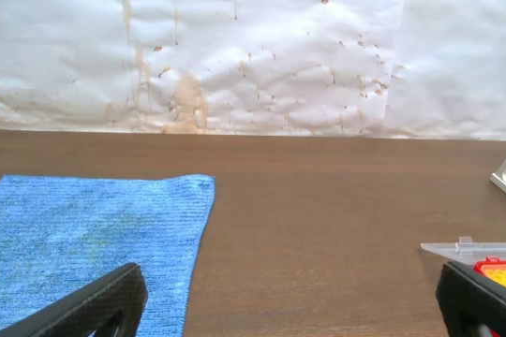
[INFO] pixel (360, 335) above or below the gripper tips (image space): below
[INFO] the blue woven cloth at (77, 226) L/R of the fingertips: left
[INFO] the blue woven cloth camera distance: 36.0 cm
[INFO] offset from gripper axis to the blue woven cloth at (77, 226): left by 26.1 cm and down by 14.7 cm
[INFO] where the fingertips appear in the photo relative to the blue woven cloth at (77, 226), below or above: below
